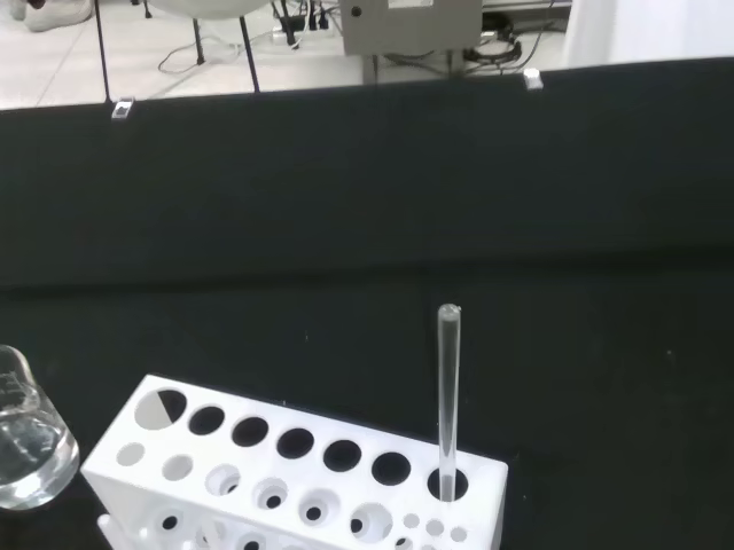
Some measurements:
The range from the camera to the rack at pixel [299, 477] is 38.1 cm.
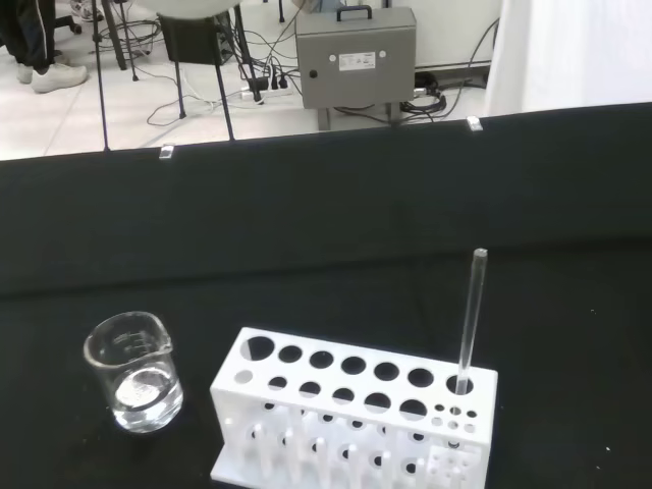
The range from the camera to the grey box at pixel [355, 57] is 235.9 cm.
